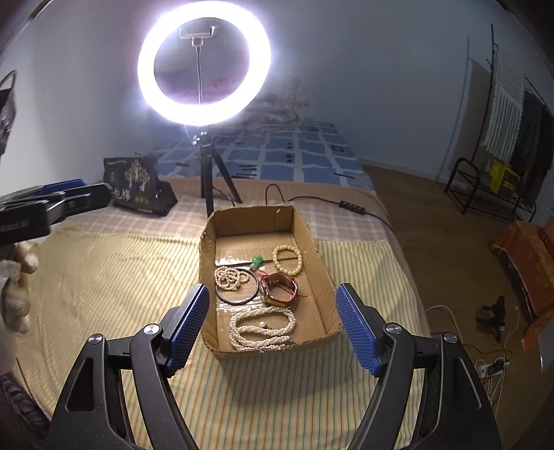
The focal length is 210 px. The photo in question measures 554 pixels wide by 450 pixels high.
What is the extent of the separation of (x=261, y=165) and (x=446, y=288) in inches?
38.45

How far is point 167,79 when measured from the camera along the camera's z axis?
0.968ft

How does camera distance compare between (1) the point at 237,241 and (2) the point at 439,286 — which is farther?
(2) the point at 439,286

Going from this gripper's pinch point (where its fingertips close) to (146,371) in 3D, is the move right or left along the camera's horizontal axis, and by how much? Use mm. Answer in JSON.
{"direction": "left", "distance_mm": 44}

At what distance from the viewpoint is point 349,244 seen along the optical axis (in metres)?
0.41

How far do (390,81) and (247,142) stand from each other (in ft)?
4.10

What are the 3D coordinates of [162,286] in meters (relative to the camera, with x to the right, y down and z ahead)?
(-0.193, 0.098, 0.330)

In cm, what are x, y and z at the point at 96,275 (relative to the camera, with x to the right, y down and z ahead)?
(-36.6, 9.4, 32.5)

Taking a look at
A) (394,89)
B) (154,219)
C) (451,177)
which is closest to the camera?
(154,219)

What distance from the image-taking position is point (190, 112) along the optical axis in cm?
34.7

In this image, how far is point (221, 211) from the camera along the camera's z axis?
0.39 meters

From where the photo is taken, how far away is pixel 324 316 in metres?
0.29

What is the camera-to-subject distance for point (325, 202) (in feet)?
1.78

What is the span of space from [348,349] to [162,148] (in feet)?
3.64

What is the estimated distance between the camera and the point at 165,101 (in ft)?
1.07

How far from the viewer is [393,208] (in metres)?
1.17

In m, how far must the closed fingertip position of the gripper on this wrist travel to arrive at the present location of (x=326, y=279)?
0.18

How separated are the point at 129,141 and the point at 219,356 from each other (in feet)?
3.16

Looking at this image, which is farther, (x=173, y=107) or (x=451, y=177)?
(x=451, y=177)

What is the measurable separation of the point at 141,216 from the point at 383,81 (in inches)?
67.87

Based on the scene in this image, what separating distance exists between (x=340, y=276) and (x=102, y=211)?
648 millimetres

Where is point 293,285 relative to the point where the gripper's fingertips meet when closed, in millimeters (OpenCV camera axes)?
(31, 50, 197)

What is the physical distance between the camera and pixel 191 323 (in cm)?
8.8

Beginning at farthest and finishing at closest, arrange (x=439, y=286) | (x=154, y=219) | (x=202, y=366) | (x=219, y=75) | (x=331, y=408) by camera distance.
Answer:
1. (x=439, y=286)
2. (x=154, y=219)
3. (x=219, y=75)
4. (x=202, y=366)
5. (x=331, y=408)

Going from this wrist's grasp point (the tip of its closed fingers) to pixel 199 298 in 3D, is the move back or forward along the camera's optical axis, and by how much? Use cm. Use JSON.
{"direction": "back", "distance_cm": 2.8}

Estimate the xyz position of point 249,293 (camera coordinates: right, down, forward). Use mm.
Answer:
(-36, 100, 328)

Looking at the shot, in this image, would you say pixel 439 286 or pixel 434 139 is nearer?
pixel 439 286
